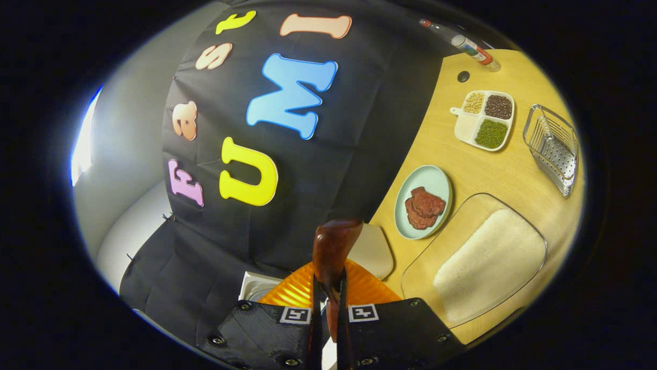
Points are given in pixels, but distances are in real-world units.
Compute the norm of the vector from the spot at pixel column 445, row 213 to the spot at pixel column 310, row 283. approx. 13.3 inches
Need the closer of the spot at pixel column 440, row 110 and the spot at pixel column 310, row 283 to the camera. the spot at pixel column 310, row 283
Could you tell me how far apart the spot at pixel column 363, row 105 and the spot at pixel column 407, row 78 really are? approx. 8.6 inches
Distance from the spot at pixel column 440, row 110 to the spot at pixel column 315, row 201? approx. 26.1 inches
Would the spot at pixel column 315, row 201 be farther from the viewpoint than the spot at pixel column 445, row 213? yes
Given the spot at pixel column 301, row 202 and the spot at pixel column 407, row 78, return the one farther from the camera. the spot at pixel column 301, row 202
